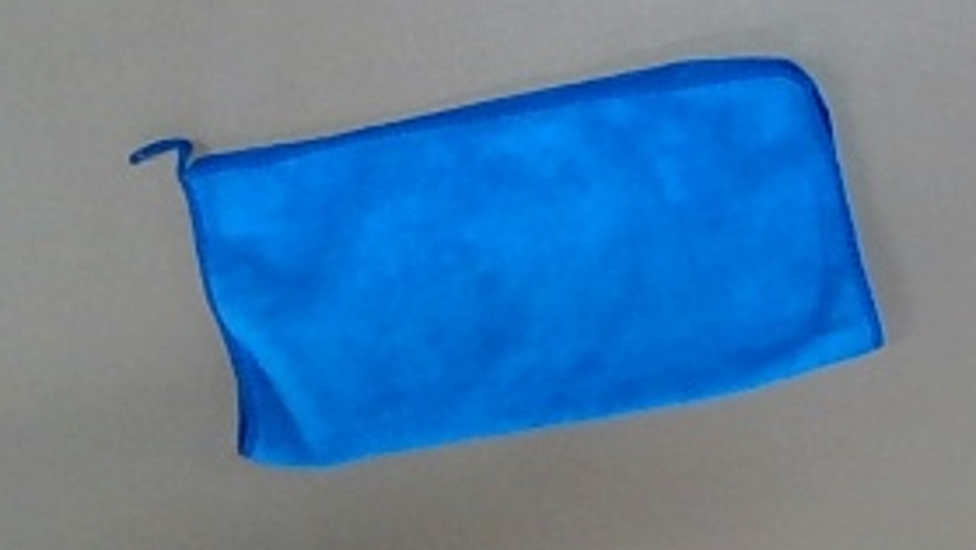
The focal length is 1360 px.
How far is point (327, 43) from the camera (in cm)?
59.9
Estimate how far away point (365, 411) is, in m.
0.619
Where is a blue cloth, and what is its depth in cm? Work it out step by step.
Pixel: (620, 243)
Opposite edges: (213, 308), (844, 200)
Span in pixels = √((844 − 213)² + (308 − 200)²) = 640 px
Physical span ≈ 28.9 cm
Distance from the camera = focal length × physical span ÷ span in pixels = 1360 × 28.9 ÷ 640 = 61.4 cm
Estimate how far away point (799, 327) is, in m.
0.618
